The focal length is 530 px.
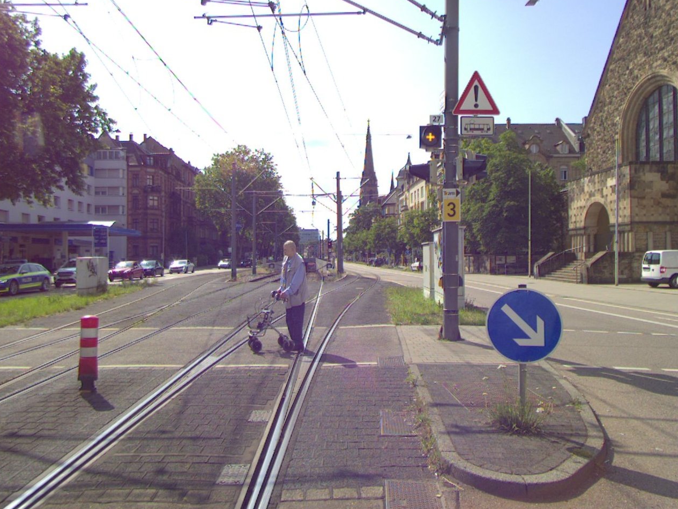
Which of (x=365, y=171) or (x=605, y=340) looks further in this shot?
(x=365, y=171)

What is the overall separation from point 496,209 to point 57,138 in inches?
1561

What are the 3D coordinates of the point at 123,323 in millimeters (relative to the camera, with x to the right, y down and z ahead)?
(-4530, 1388, 10889)

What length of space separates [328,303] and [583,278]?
2073cm

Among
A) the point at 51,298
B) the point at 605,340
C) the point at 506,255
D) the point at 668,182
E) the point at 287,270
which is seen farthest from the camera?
the point at 506,255

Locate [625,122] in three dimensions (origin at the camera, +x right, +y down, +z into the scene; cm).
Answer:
(2024, -903, 3832)

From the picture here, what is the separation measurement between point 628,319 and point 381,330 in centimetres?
654

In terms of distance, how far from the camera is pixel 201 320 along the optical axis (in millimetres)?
11313

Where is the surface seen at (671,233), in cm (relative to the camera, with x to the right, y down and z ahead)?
(1968, -122, 3229)

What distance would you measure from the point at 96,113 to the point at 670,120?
37204mm

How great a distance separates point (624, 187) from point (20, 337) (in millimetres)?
32266

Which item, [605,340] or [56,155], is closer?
[605,340]

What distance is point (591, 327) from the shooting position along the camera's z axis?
35.7 feet

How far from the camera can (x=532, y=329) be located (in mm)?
4389

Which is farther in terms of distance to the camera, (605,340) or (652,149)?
(652,149)

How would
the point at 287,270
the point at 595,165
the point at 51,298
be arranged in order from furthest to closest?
the point at 595,165 > the point at 51,298 > the point at 287,270

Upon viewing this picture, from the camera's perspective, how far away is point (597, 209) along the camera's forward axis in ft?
125

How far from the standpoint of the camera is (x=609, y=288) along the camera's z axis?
76.8 feet

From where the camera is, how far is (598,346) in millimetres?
8573

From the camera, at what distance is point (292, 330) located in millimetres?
8491

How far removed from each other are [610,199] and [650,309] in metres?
20.0

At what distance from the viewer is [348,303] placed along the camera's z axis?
48.1ft

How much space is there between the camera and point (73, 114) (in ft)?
113
